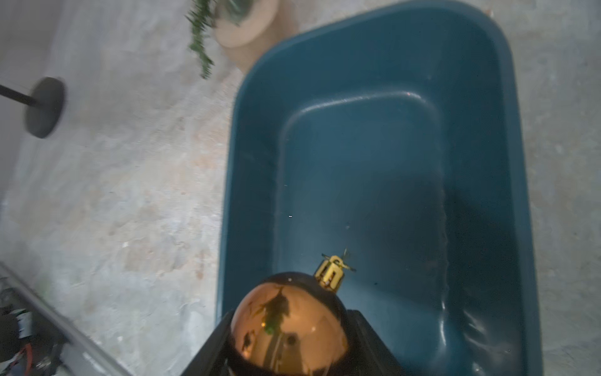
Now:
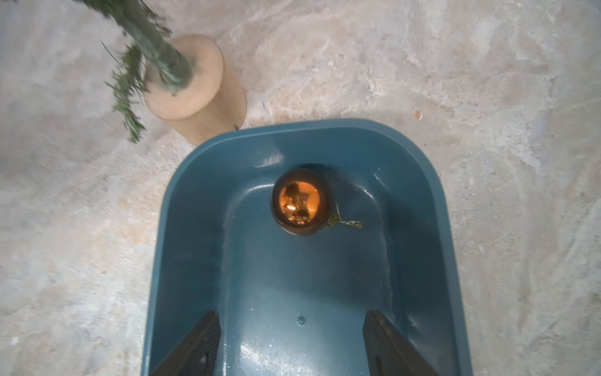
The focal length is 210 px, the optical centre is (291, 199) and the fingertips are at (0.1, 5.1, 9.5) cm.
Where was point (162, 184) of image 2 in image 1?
[225, 119]
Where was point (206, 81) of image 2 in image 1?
[264, 7]
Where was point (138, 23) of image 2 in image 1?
out of view
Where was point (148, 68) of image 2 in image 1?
[217, 5]
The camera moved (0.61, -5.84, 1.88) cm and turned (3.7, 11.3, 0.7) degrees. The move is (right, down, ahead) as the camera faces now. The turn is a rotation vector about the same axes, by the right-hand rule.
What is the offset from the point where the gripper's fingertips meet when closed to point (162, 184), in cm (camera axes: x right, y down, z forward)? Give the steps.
Same point in image 1: (225, 119)
Lens distortion: small, but non-square pixels can throw off triangulation
Depth ~ 22.3 cm
Right of the camera = (x - centre x) * depth / focal length = (162 - 291) * 22.3 / 210 = -13.7 cm
Down from the camera = (y - centre y) * depth / focal length = (184 - 199) * 22.3 / 210 = -1.6 cm
Offset = (right, down, depth) - fingertips = (-13.7, -1.6, 22.3) - (0.1, 5.1, 9.5) = (-13.8, -6.7, 12.8) cm
Would closing now pinch that exact spot? no
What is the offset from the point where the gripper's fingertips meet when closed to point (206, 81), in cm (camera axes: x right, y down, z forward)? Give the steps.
Same point in image 1: (264, 7)
Lens distortion: small, but non-square pixels can throw off triangulation
Depth ~ 17.4 cm
Right of the camera ~ -7.1 cm
Down from the camera ~ -9.1 cm
Offset = (right, down, depth) - fingertips = (-7.1, -9.1, 17.4) - (0.1, 5.1, 9.5) = (-7.2, -14.2, 7.9) cm
Would closing now pinch that exact spot? no
